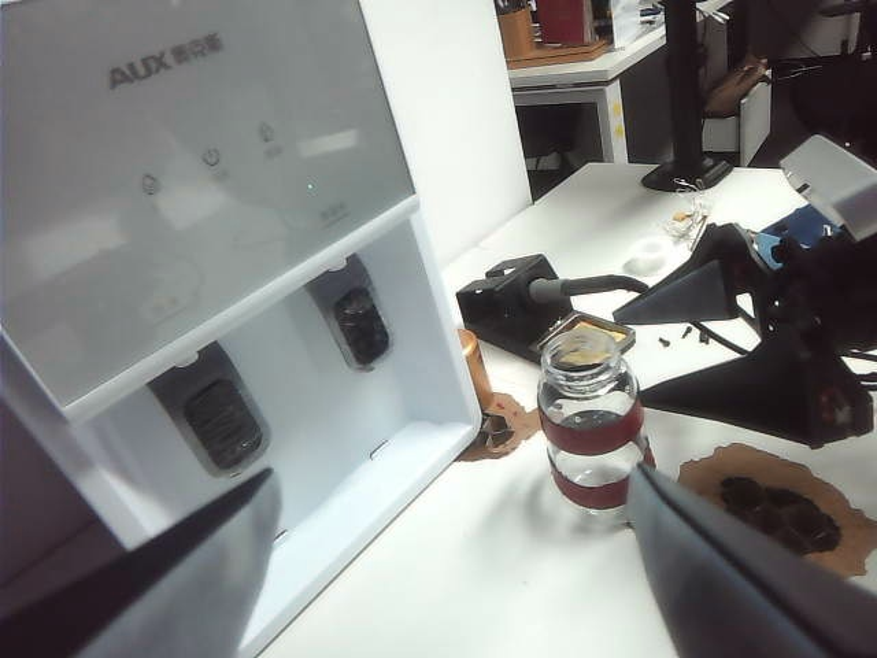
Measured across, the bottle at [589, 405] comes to 6 centimeters.
